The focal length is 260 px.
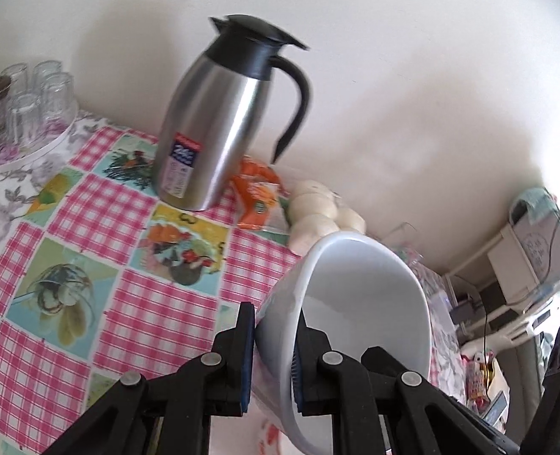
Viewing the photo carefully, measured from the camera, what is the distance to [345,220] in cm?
44.1

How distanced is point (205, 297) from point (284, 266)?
13.8 cm

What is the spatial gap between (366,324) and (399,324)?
2.4cm

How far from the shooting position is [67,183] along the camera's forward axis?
10.98 inches

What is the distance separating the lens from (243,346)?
81 millimetres

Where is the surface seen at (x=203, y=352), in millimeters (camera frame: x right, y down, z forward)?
(-85, 140, 259)

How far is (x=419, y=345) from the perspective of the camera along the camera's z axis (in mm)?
132

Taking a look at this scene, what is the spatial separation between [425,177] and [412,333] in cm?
48.9

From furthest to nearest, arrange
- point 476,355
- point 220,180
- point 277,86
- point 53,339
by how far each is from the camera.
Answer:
point 476,355
point 277,86
point 220,180
point 53,339

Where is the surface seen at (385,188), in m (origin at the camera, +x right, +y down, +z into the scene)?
(0.237, -0.090, 0.546)

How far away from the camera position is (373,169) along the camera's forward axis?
1.690 ft

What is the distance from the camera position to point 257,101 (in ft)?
0.943

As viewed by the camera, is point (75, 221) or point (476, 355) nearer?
point (75, 221)

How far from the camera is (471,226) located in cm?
61.5

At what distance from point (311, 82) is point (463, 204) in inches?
19.50

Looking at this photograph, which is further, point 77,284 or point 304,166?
point 304,166

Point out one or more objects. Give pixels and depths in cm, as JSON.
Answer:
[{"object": "large white rounded-square ceramic bowl", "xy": [362, 316], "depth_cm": 16.5}]

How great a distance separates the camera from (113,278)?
252mm
